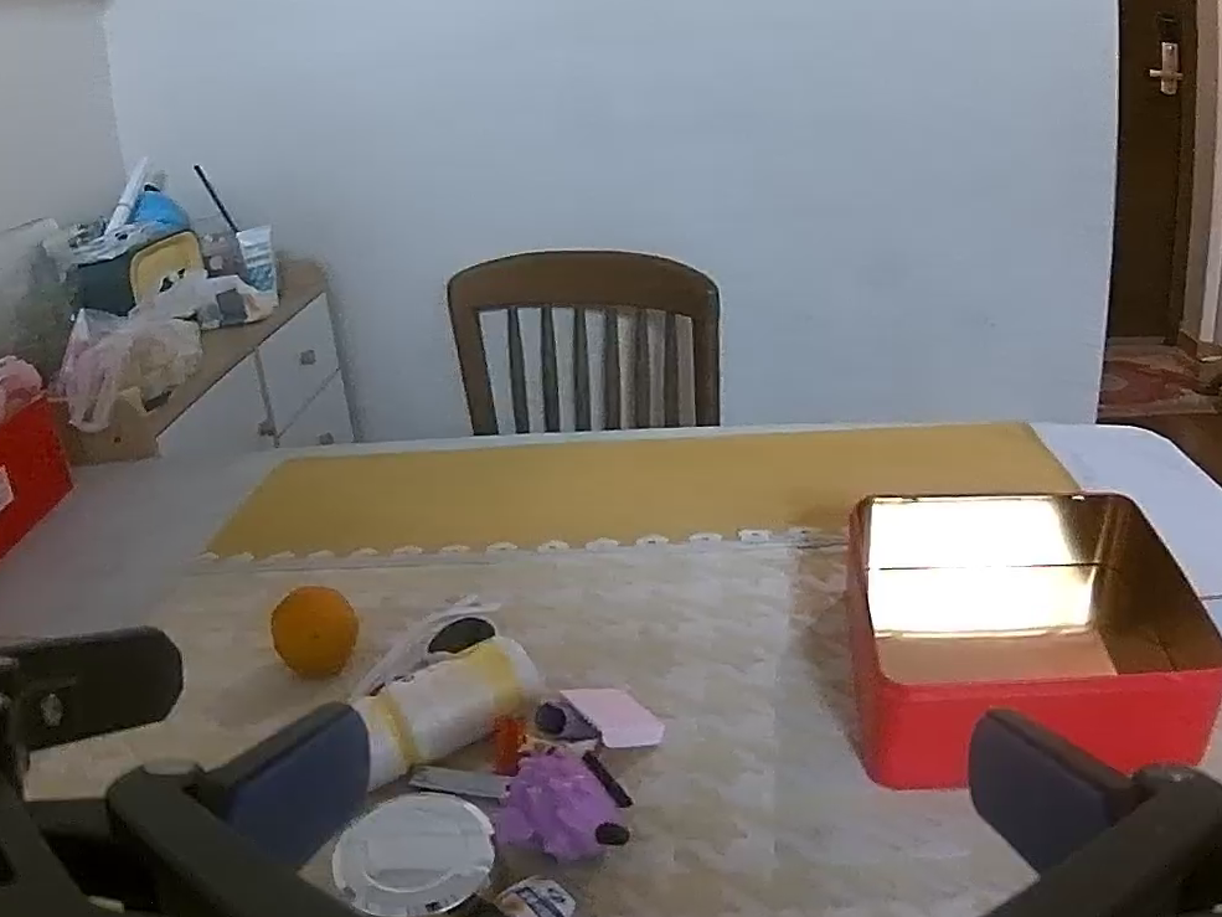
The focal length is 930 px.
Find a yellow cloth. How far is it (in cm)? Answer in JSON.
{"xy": [477, 495], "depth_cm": 72.4}
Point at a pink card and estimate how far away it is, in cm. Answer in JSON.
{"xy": [614, 714], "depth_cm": 46.0}
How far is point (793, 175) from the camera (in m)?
1.34
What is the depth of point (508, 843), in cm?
40.5
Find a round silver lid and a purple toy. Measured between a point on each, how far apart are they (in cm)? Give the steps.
Round silver lid: pixel (414, 854), depth ~ 37.2 cm
Purple toy: pixel (558, 809), depth ~ 37.5 cm
Gap across the image ~ 6.8 cm
Depth gap = 37.5 - 37.2 = 0.3 cm
Straight-line distance = sqrt(gap across the image**2 + depth gap**2) = sqrt(6.8**2 + 0.3**2) = 6.8 cm
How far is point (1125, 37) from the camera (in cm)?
254.8
